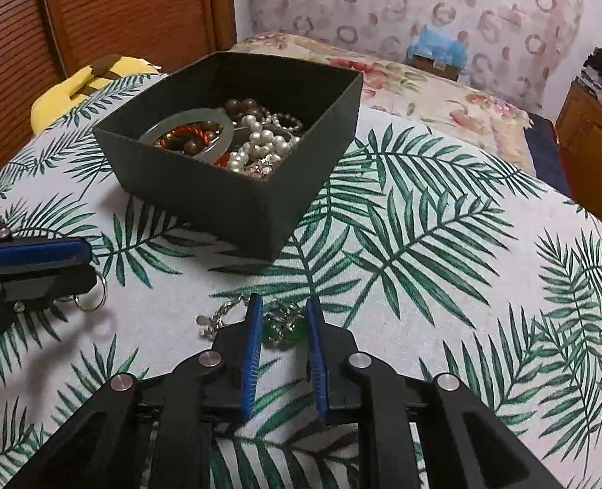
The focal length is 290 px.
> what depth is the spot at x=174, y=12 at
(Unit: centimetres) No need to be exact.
77 centimetres
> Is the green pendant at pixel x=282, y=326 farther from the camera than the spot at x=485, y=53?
nope
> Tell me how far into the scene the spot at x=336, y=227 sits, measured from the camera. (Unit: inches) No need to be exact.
6 inches
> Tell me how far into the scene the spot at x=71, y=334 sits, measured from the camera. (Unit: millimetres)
116 millimetres
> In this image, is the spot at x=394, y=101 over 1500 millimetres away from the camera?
nope
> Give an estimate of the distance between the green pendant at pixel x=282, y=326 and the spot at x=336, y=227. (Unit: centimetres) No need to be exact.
6 centimetres
